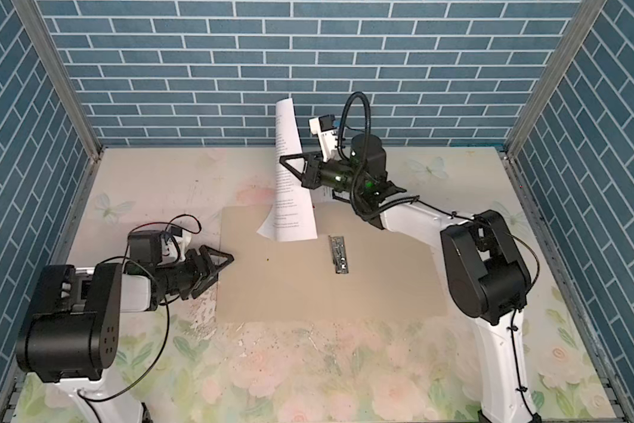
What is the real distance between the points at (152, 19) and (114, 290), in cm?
67.7
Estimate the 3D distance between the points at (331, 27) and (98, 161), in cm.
73.8
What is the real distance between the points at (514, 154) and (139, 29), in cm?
106.9
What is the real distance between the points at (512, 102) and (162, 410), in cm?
110.0
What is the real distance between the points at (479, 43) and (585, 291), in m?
0.613
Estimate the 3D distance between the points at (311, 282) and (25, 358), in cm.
58.2
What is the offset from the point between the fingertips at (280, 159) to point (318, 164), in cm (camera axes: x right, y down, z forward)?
7.4, 1.6, -8.3
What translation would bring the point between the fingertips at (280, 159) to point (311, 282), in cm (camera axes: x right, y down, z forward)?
6.6, 26.6, 1.9
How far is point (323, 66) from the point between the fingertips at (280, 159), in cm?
29.3
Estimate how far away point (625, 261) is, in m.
0.867
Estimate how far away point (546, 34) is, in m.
1.017
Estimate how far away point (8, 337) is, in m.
0.895
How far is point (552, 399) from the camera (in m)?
0.825
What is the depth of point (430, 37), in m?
1.018
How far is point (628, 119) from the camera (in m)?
0.855
